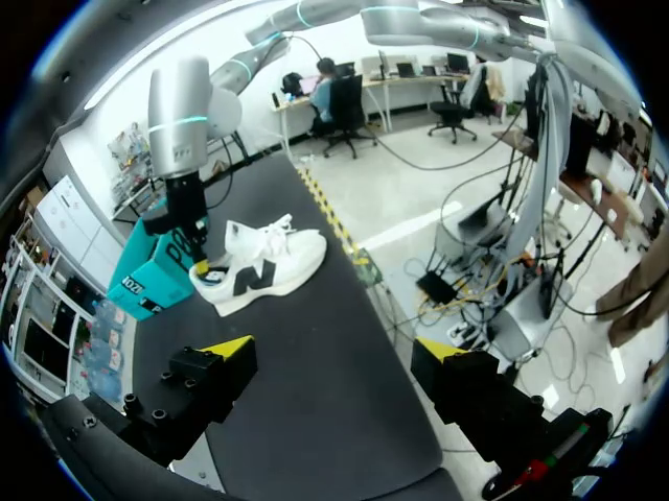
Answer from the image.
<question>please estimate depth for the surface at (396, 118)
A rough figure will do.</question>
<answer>Somewhere near 3.10 m.</answer>
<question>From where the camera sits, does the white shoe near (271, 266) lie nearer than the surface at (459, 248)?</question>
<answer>Yes</answer>
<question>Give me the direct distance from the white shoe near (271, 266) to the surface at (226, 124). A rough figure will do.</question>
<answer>About 0.28 m.</answer>
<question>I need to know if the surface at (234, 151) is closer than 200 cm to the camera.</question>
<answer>No</answer>
